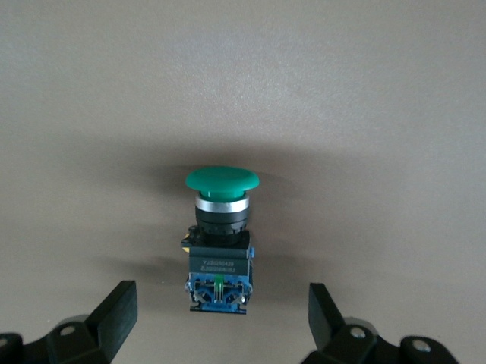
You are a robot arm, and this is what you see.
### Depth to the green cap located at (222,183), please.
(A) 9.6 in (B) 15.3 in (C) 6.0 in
C

